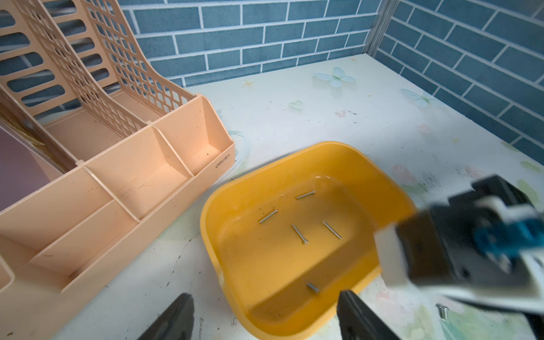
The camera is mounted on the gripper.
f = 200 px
Tell me the distance between the camera and the point at [97, 274]. (in cm)
=> 19.0
Tell me the distance between the camera and the point at [217, 324]. (in cm)
=> 20.3
Tell me the distance between the camera and the point at [474, 147]. (in cm)
=> 45.0
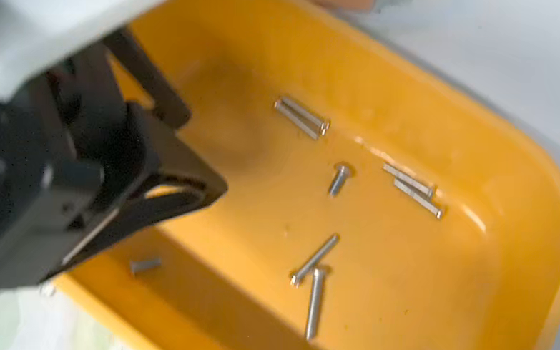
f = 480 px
Tell me the distance between the camera and the point at [346, 89]. (in cm)
=> 27.1
Tell me the distance between the camera and the point at [384, 290]. (in cm)
=> 25.9
Tell me the distance between the camera and the point at [479, 274]. (in cm)
=> 26.0
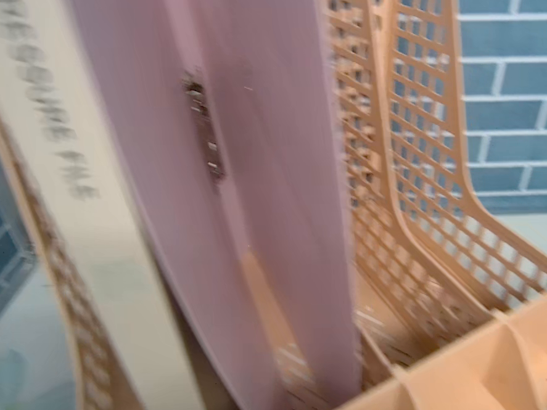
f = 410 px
Tell me the distance between the camera and the point at [442, 40]. (in cm)
=> 33.1
Tell me the distance between the camera and the point at [169, 309]. (in cm)
=> 14.8
Tell me the distance between the camera and the point at [449, 60]. (in cm)
=> 31.8
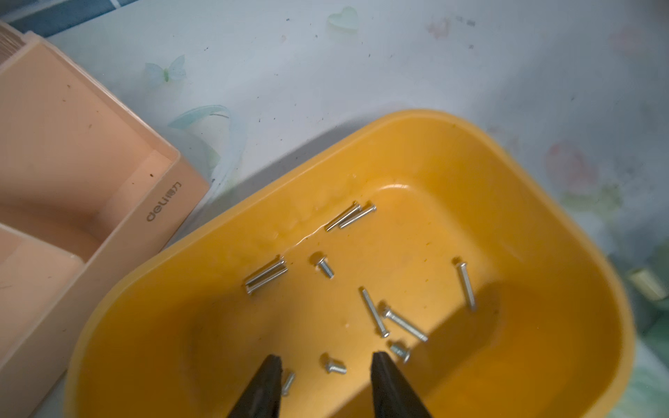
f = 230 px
Tell me the distance between the camera and the point at [393, 214]. (in cm)
=> 18.9
Tell me the distance between the camera and the point at [231, 246]. (in cm)
=> 14.2
Tell me the distance between the camera and the point at [438, 191]. (in cm)
=> 18.3
